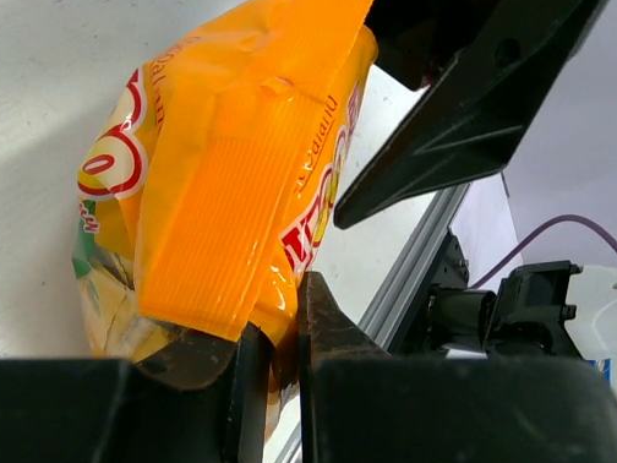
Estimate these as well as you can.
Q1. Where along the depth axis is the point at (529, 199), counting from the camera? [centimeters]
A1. 69.4 centimeters.

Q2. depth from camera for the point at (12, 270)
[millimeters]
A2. 205 millimeters.

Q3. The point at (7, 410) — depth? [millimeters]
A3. 32 millimeters.

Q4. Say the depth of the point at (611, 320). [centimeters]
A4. 36.6 centimeters.

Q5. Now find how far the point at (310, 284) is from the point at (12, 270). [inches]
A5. 5.9 inches.

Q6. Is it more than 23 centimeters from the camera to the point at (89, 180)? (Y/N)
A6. N.

